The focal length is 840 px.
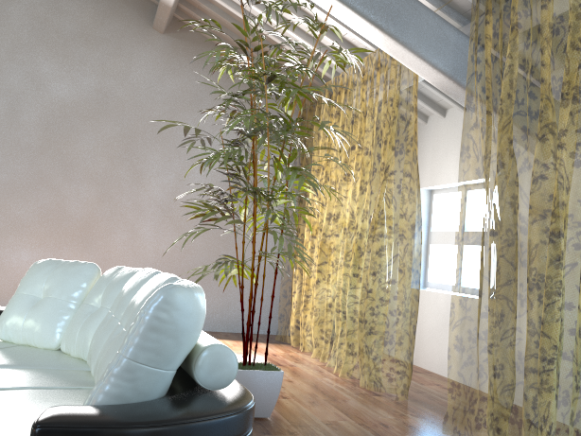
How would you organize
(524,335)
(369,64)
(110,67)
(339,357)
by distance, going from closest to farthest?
1. (110,67)
2. (524,335)
3. (369,64)
4. (339,357)

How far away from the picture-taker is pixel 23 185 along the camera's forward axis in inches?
350

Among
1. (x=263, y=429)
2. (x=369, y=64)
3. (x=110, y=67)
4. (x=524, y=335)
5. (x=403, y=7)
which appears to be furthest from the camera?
(x=369, y=64)

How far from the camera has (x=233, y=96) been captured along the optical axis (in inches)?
185

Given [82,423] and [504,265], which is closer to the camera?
[82,423]

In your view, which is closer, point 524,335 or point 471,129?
point 524,335

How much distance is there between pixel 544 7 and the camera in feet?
48.0

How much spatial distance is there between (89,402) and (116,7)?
7.68 metres

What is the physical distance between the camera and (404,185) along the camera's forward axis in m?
17.6

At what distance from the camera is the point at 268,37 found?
823cm

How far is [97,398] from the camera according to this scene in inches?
82.5

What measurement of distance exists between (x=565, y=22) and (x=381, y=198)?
11.6m

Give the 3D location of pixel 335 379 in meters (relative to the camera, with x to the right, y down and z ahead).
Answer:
(0.34, 1.20, 6.32)

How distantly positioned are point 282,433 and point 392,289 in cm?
989

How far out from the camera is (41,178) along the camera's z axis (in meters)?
8.93

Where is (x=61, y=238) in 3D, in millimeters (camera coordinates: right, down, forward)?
(-2378, 211, 8969)

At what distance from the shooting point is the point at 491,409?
1216cm

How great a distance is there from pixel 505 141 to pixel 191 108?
25.6 ft

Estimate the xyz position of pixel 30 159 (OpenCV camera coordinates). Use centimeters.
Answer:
(-269, -62, 891)

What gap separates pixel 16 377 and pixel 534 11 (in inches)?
337

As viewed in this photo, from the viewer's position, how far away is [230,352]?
7.59 feet

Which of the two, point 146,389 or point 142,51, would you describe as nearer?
point 146,389

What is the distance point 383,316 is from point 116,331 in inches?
664
